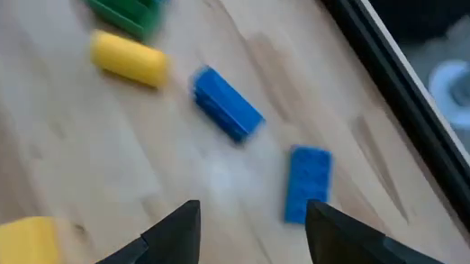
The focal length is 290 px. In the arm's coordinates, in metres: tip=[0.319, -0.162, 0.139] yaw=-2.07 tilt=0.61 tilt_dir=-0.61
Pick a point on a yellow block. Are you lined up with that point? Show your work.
Yellow block: pixel (24, 243)
Going straight down, the gripper lands at: (222, 227)
Error right in the image: about -0.143 m
Error up in the image: about -0.014 m
Image right, in the arm's axes = (cos(yaw), sin(yaw)) = (cos(-2.07), sin(-2.07)) = (-0.479, -0.878)
Image up, in the arm's axes = (-sin(yaw), cos(yaw)) = (0.878, -0.479)
Move = error right * image right + error up * image up = -0.143 * (-0.479, -0.878) + (-0.014) * (0.878, -0.479) = (0.056, 0.132) m
New position = tip + move = (0.319, -0.162) + (0.056, 0.132) = (0.375, -0.030) m
Length of the move = sqrt(0.056^2 + 0.132^2) = 0.143 m
Lined up (within 0.02 m)? 0.143 >= 0.02, so no
